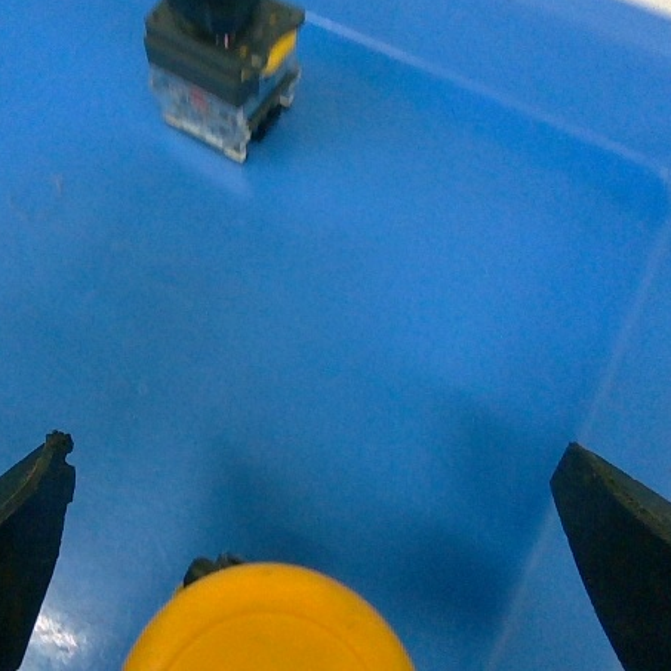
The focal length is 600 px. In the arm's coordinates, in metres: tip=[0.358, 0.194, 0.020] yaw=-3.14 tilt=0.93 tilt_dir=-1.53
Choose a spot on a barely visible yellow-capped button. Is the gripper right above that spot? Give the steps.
Barely visible yellow-capped button: pixel (258, 615)
Spot straight below the gripper: (302, 501)
Error right in the picture ≈ -0.007 m
Error up in the picture ≈ -0.023 m
Picture right, in the arm's axes = (cos(yaw), sin(yaw)) = (cos(-3.14), sin(-3.14)) = (-1.000, -0.002)
Picture up, in the arm's axes = (-sin(yaw), cos(yaw)) = (0.002, -1.000)
Move = error right × picture right + error up × picture up = -0.007 × (-1.000, -0.002) + (-0.023) × (0.002, -1.000) = (0.007, 0.023) m
Target = tip + move = (0.358, 0.194) + (0.007, 0.023) = (0.365, 0.217) m
Length of the move = √(0.007² + 0.023²) = 0.024 m
Lined up (within 0.02 m)? 0.024 ≥ 0.02, so no
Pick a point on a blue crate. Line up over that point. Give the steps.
Blue crate: pixel (328, 353)
Spot straight below the gripper: (302, 501)
Error right in the picture ≈ 0.007 m
Error up in the picture ≈ 0.039 m
Picture right, in the arm's axes = (cos(yaw), sin(yaw)) = (cos(-3.14), sin(-3.14)) = (-1.000, -0.002)
Picture up, in the arm's axes = (-sin(yaw), cos(yaw)) = (0.002, -1.000)
Move = error right × picture right + error up × picture up = 0.007 × (-1.000, -0.002) + 0.039 × (0.002, -1.000) = (-0.007, -0.039) m
Target = tip + move = (0.358, 0.194) + (-0.007, -0.039) = (0.351, 0.155) m
Length of the move = √((-0.007)² + (-0.039)²) = 0.040 m
Lined up before the move (within 0.02 m)? 0.040 ≥ 0.02, so no
